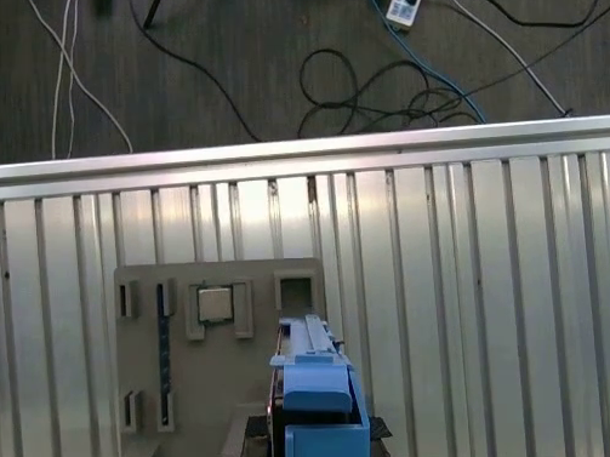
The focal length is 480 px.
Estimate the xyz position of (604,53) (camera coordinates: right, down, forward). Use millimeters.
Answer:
(854, -497, 1433)

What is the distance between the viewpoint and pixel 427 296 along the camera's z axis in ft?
1.621

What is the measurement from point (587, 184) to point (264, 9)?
111.3cm

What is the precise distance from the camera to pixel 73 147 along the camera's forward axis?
1322mm

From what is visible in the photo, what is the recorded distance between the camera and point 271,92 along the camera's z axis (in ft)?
4.465

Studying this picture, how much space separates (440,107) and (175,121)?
74.4cm

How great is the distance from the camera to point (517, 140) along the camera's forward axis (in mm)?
511

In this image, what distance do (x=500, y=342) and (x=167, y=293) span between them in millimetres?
337

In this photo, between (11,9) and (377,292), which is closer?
(377,292)

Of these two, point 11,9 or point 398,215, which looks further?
point 11,9

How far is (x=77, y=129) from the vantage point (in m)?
1.327

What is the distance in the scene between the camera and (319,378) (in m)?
0.126

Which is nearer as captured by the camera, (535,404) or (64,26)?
(535,404)

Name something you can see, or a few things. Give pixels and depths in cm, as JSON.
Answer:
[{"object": "worktop", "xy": [501, 320], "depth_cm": 49.6}, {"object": "small CPU chip", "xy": [215, 306], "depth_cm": 46.3}, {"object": "disk", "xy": [320, 443], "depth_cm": 11.7}, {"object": "grey fixture tray", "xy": [217, 381], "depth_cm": 46.6}]

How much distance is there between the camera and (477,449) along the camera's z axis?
1.593 ft

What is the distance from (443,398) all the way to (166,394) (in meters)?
0.277

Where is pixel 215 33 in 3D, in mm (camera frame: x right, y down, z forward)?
(-253, -547, 1365)

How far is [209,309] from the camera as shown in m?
0.462
